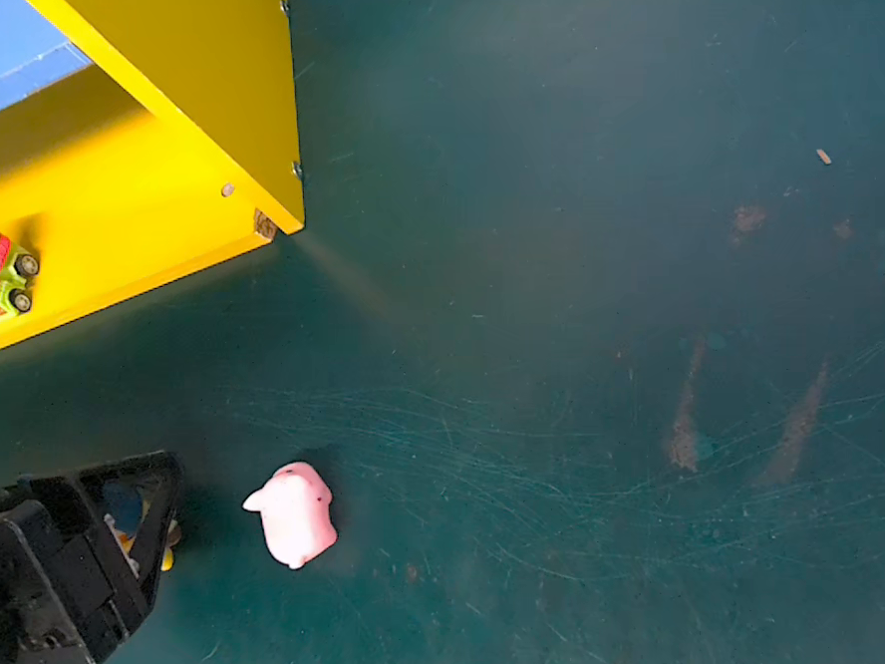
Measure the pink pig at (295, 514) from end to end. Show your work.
Real size ≈ 4.0 cm
Opposite edges: (270, 478), (321, 551)
Size in pixels = √((321 - 270)² + (551 - 478)²) = 89 px
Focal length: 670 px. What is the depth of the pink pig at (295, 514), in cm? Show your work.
Depth = focal length · real size / size in pixels = 670 · 4.0 / 89 = 30.1 cm
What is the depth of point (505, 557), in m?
0.304
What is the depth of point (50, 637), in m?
0.247
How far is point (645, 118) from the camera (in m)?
0.351
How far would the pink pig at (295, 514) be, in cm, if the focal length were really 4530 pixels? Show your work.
Depth = focal length · real size / size in pixels = 4530 · 4.0 / 89 = 203.6 cm
